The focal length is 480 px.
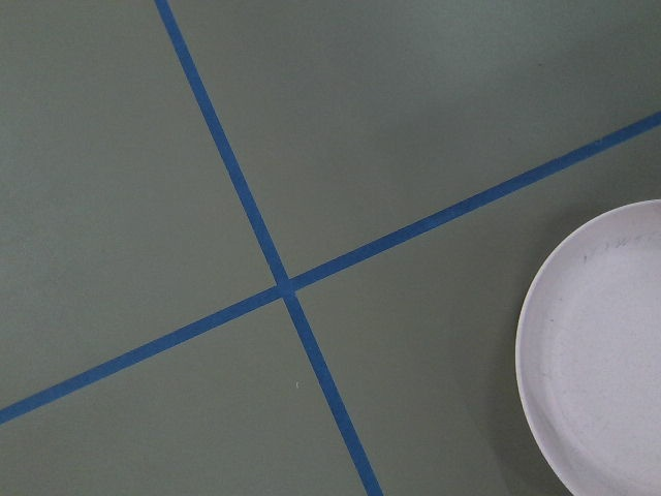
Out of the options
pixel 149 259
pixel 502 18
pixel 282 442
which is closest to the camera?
pixel 282 442

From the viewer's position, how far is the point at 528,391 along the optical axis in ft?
1.055

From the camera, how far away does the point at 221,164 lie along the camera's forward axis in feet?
1.256

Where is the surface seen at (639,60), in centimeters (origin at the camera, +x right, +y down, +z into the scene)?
(25.0, -15.4, 38.6)

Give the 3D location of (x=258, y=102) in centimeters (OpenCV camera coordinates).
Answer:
(-5.9, -12.1, 39.2)

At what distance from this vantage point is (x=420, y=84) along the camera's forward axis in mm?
390

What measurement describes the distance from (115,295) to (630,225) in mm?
385

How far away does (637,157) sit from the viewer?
371 millimetres

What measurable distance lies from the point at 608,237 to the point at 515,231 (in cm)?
6.3

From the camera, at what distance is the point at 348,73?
39.4cm

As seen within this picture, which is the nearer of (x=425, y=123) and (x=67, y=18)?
(x=425, y=123)

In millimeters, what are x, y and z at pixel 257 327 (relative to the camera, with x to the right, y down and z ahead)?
(-54, 57, 357)

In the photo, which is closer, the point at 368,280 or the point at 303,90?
the point at 368,280

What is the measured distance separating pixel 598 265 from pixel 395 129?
0.183 metres

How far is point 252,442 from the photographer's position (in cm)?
34.2

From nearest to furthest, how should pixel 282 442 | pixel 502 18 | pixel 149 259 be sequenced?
pixel 282 442 → pixel 149 259 → pixel 502 18

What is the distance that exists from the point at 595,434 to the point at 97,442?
0.351m

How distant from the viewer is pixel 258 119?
38.9cm

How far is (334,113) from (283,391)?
0.220 m

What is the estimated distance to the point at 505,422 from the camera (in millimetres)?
338

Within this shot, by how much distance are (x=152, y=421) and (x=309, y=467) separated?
118 millimetres

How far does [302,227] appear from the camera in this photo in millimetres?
370

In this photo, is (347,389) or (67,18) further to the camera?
(67,18)
